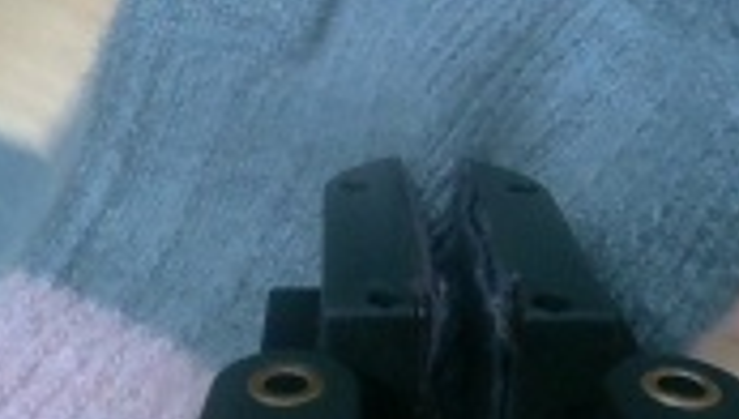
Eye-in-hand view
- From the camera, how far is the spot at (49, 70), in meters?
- ~0.292 m
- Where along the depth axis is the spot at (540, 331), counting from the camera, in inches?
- ~2.9 in
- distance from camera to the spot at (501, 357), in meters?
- ~0.078 m
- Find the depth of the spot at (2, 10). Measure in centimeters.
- ~30.8 cm
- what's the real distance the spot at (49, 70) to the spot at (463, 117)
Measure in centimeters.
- ~22.3 cm
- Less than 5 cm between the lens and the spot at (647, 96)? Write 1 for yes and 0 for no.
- 0
